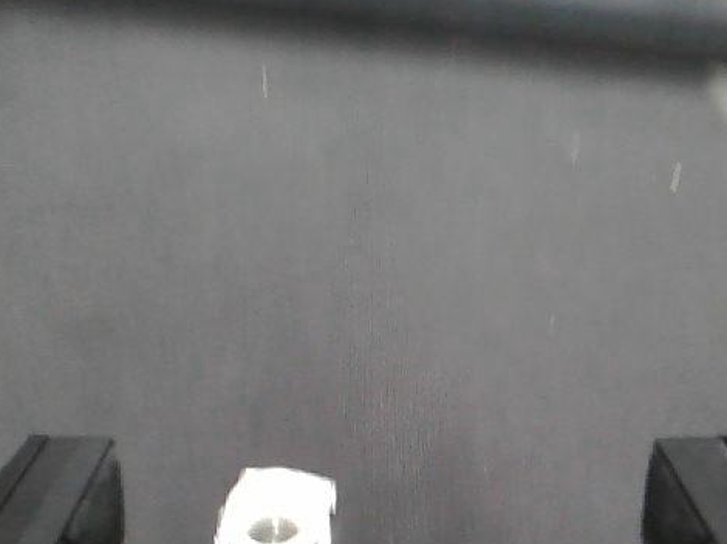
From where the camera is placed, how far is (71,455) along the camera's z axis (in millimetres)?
113

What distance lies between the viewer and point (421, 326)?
559 mm

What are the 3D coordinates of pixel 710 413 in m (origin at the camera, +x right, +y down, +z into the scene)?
(0.239, 0.098, 0.522)

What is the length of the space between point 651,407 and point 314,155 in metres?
0.368

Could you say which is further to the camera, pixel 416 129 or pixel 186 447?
pixel 416 129

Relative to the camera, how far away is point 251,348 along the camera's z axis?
20.83 inches

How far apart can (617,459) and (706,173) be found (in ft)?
1.254

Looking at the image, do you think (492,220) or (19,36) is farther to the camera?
(19,36)

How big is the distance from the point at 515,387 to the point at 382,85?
16.11 inches

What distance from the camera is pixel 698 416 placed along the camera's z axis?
520 millimetres

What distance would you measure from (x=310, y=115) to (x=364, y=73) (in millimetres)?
105

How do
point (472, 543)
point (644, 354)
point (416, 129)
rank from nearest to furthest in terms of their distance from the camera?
point (472, 543) < point (644, 354) < point (416, 129)

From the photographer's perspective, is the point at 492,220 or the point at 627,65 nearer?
the point at 492,220

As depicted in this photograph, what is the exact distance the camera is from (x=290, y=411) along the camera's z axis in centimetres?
49.1

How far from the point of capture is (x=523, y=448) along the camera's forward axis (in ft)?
1.592

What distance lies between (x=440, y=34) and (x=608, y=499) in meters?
0.616

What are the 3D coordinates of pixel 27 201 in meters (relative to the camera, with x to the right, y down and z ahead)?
(-0.270, -0.056, 0.626)

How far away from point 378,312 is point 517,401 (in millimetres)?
121

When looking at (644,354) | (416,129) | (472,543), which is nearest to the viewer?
(472,543)

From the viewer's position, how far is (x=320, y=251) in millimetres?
614

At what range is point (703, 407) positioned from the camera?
526 millimetres

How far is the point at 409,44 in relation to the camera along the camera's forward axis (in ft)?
2.937

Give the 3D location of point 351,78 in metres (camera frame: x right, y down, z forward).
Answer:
(-0.012, -0.207, 0.822)
